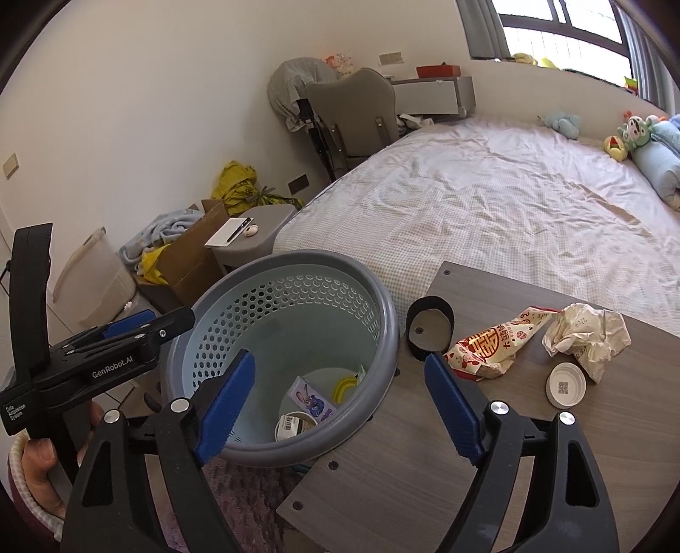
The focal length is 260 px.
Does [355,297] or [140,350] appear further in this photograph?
[355,297]

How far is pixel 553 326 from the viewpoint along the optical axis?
0.165 metres

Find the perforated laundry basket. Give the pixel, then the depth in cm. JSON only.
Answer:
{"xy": [385, 328], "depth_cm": 22.5}

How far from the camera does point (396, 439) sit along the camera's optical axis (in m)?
0.174

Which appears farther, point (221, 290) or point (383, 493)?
point (221, 290)

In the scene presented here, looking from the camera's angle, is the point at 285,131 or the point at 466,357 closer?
the point at 466,357

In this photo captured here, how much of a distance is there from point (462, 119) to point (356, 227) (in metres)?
1.146

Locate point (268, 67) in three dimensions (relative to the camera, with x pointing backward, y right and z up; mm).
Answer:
(-1140, -443, 1331)

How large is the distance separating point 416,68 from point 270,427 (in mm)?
1713

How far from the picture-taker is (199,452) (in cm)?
5.7

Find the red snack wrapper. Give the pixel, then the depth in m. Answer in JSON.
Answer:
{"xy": [495, 345], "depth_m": 0.192}

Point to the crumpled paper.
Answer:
(587, 336)

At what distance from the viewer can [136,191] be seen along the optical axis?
892 millimetres

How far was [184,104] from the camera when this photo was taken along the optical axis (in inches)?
35.84

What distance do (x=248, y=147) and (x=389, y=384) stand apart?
1.494 meters

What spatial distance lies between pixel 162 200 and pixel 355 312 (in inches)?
47.10

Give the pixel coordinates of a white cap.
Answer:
[565, 386]

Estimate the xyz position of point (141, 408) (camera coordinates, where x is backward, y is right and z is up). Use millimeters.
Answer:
(-918, -1007, -623)

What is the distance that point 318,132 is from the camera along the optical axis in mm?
1326

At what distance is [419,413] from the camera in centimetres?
18.5

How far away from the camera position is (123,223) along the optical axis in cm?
87.6
